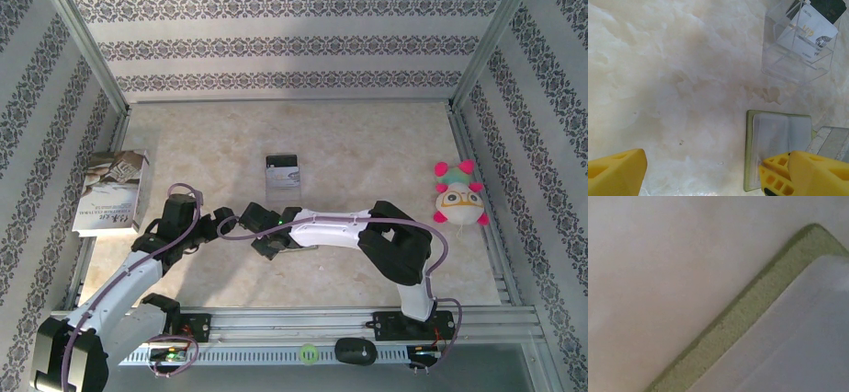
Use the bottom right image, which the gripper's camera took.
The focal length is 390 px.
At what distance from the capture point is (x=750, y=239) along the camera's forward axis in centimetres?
10.5

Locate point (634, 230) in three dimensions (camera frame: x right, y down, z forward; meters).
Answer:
(-0.021, -0.016, 0.099)

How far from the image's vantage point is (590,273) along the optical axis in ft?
0.316

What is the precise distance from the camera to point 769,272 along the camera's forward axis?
0.105 meters

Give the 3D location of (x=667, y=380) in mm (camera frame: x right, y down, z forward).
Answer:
(-13, 23, 99)

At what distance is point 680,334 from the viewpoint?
10.0cm

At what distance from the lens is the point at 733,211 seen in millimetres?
104

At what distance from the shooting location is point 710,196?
10.3 centimetres

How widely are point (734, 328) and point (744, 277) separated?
0.045 feet

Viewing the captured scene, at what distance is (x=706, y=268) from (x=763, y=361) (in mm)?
28

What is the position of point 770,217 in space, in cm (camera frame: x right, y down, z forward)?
(1.3, -2.0, 10.6)

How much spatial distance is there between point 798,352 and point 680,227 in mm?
43

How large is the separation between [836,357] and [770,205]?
0.042 metres

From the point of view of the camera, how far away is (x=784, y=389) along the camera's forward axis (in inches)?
3.75

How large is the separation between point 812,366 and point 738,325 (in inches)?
0.84

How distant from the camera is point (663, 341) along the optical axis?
99 mm

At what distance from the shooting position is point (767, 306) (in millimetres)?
105

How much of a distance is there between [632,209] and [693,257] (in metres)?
0.020
